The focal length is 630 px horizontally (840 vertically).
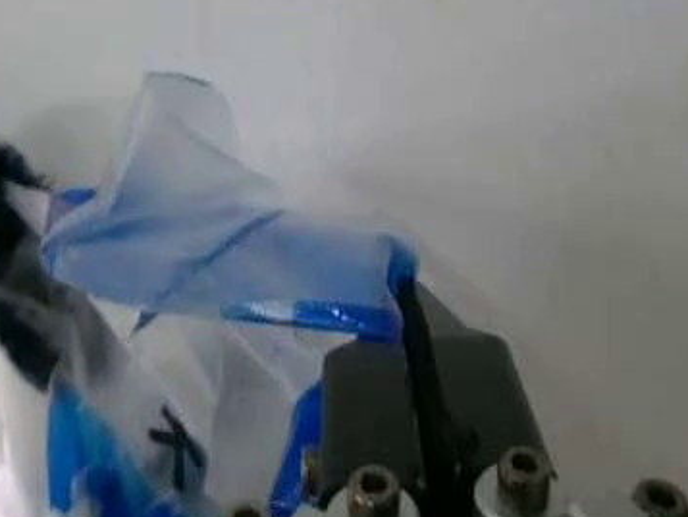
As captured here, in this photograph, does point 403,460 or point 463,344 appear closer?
point 403,460

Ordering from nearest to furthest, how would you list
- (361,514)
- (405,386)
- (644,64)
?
(361,514) < (405,386) < (644,64)

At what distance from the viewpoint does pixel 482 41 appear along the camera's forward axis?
0.307 metres

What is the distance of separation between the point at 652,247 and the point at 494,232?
76mm

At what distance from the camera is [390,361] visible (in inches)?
4.75

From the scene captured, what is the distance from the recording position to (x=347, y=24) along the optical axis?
1.031 ft

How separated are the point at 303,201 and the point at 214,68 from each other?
6.8 centimetres

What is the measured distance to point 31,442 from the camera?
0.323 m

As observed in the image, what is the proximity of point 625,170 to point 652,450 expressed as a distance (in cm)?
10.7

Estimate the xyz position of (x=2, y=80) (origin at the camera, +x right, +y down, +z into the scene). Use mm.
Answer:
(-186, -72, 343)

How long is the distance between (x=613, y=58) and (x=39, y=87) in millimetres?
294

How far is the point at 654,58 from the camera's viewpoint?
297 mm

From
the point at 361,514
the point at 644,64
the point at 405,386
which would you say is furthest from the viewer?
the point at 644,64

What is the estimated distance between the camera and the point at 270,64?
0.322 metres

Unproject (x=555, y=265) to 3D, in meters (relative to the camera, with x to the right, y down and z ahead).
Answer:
(0.105, 0.003, 0.312)

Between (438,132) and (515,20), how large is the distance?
0.172 ft

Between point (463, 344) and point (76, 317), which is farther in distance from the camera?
point (76, 317)

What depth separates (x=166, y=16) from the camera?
1.071 feet

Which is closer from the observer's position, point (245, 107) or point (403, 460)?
point (403, 460)

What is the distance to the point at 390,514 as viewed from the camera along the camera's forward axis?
0.086 metres

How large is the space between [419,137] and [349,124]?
0.115ft

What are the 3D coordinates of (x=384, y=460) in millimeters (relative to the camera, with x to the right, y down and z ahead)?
(6, 24, 98)

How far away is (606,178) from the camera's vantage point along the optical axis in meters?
0.305
